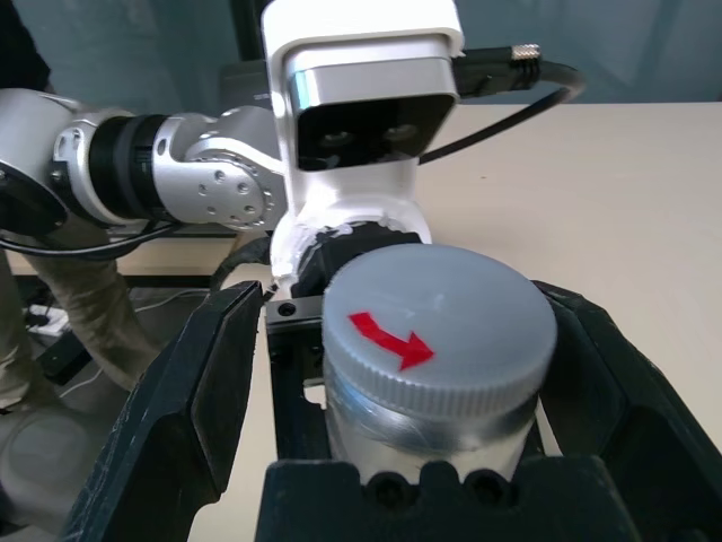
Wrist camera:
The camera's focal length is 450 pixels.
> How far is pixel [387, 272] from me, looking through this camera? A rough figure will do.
about 4 in
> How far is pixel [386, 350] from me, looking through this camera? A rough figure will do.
about 4 in
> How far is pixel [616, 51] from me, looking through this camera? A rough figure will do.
about 40 in
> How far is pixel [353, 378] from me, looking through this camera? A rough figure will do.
about 4 in
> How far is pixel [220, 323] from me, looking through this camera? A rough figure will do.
about 4 in
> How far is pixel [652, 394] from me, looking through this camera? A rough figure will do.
about 3 in
